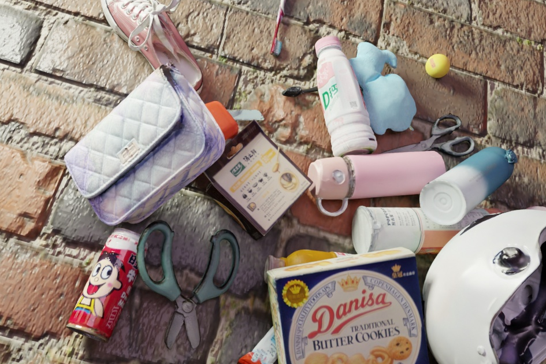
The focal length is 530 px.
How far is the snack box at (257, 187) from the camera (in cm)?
74.7
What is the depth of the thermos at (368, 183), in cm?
78.8
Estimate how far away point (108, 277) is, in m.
0.64
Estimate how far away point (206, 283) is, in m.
0.68
